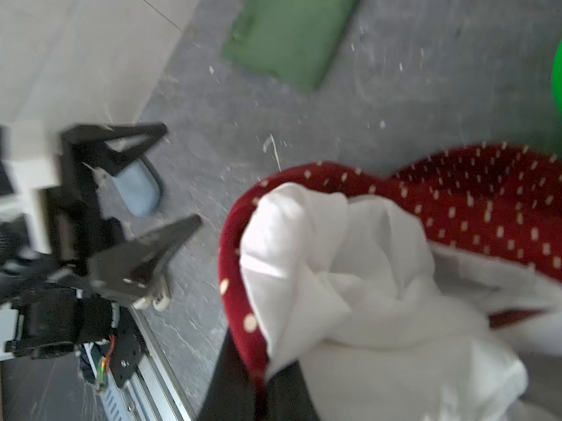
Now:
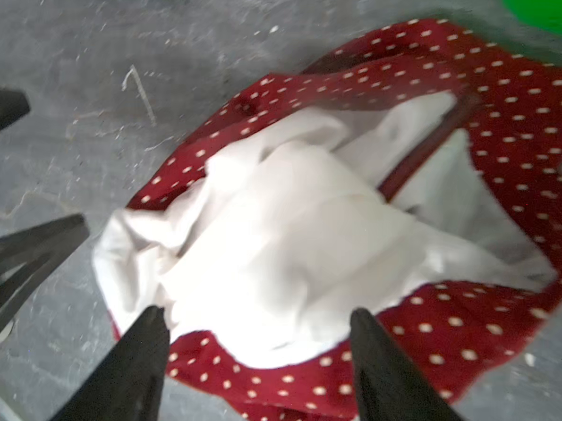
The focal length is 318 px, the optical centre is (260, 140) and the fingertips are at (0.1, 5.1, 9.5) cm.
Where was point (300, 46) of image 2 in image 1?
[402, 141]
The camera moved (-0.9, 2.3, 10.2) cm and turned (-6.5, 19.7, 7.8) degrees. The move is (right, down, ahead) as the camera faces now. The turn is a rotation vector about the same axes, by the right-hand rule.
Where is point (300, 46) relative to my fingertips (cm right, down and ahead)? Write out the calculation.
Match in image 1: (402, 141)
Lens distortion: small, but non-square pixels can throw off triangulation
Depth ≈ 27.9 cm
Right of the camera ≈ 3.5 cm
Down from the camera ≈ -7.7 cm
From the fingertips = (right, down, depth) − fingertips = (3.5, -7.7, 27.9) − (0.1, 5.1, 9.5) = (3.4, -12.8, 18.4) cm
If I closed now, would that point be between the fingertips? no
